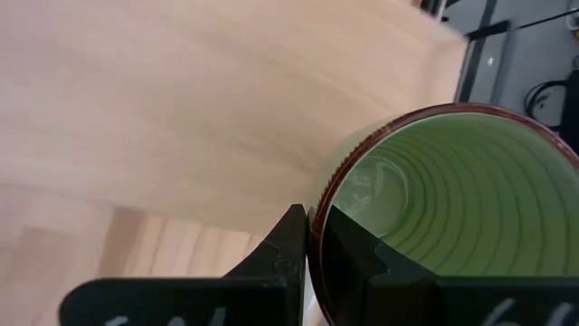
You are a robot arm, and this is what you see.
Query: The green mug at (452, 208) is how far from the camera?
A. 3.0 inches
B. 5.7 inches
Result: B
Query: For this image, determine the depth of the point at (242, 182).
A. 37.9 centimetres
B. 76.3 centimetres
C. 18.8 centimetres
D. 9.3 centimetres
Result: C
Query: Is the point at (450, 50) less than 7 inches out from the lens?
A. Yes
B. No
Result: B
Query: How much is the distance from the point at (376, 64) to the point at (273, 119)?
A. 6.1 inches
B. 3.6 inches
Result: B
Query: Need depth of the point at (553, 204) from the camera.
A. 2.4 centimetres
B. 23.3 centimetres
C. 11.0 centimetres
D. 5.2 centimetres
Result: C
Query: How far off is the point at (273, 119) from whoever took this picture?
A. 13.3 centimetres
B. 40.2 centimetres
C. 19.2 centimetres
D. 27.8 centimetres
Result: C
